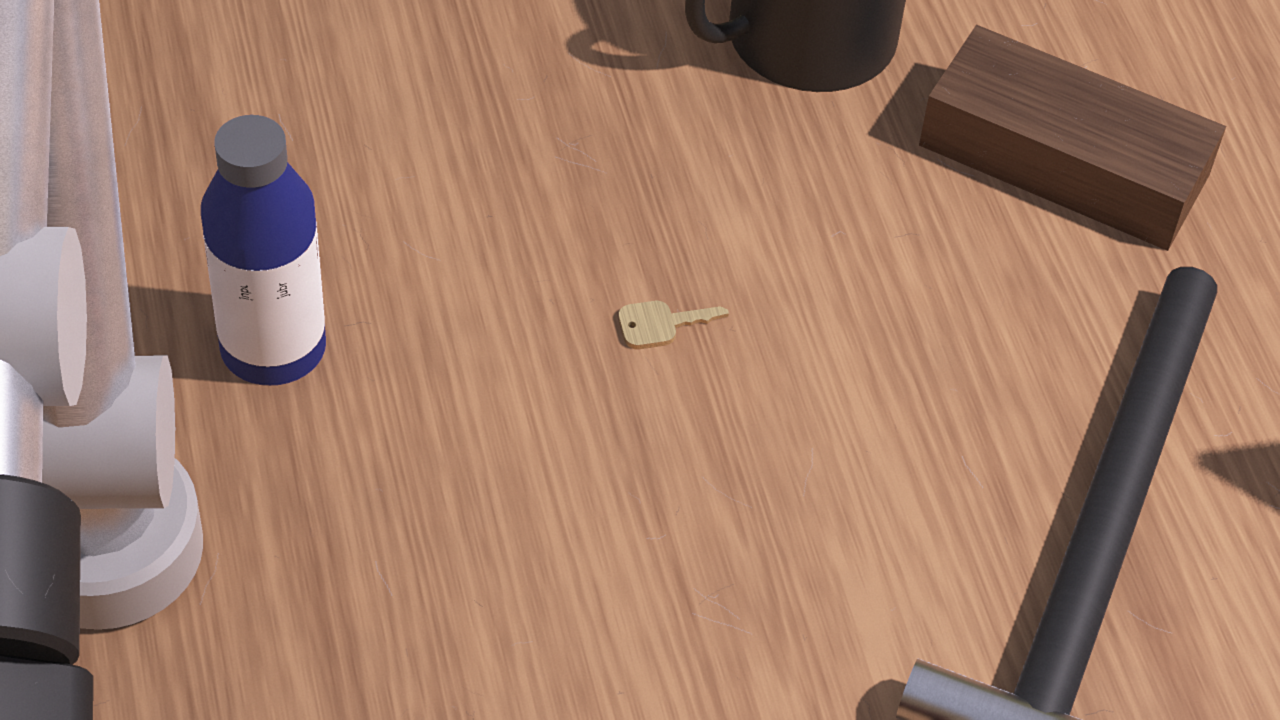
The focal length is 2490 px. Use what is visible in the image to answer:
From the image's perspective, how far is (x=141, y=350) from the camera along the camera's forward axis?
1161 mm

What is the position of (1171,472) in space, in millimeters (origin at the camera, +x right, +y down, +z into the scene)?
(245, 52, 1146)

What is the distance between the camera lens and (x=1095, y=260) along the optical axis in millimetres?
1222

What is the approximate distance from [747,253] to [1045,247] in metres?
0.148

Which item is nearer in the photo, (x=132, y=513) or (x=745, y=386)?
(x=132, y=513)

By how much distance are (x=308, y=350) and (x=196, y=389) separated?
2.18 inches

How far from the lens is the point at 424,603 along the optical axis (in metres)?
1.084

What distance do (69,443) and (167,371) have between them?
5.8 centimetres

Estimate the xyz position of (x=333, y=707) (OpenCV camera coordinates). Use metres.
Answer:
(-0.129, 0.147, 1.051)

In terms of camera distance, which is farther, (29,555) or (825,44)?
(825,44)

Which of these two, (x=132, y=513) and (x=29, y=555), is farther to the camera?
(x=132, y=513)

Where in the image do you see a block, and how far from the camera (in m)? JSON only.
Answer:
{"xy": [1071, 136], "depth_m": 1.222}

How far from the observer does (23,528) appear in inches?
31.95

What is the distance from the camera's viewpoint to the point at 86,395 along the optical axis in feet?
3.224

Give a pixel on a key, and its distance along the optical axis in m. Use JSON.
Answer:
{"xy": [659, 322], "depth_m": 1.181}

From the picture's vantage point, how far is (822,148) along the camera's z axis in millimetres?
1259

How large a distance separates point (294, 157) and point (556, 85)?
0.140 m

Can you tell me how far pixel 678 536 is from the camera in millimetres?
1112

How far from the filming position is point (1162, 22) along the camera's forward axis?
1325mm
